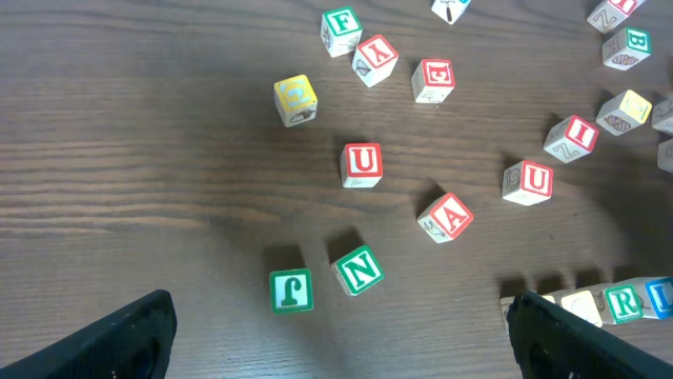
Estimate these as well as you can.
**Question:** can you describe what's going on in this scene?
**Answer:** a bunch of letter blocks with coloured faces are scattered over a dark wooden surface, with a few lined up in a row at the lower right. two black gripper fingers poke in from the bottom corners.

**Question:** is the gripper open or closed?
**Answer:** it's open, with the two fingers spread wide apart.

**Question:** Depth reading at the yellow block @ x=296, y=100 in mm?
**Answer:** The yellow block @ x=296, y=100 sits about 294 mm away.

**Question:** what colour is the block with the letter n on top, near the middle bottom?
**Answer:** green and white

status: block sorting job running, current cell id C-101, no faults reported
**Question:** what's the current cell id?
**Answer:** C-101

